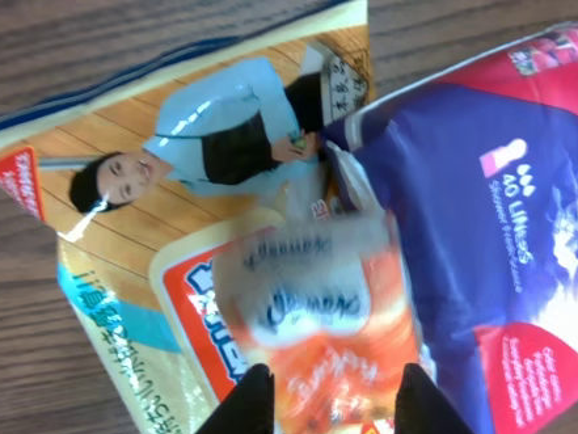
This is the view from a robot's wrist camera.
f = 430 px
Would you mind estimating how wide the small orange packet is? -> 5.1 centimeters
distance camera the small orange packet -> 11.9 centimeters
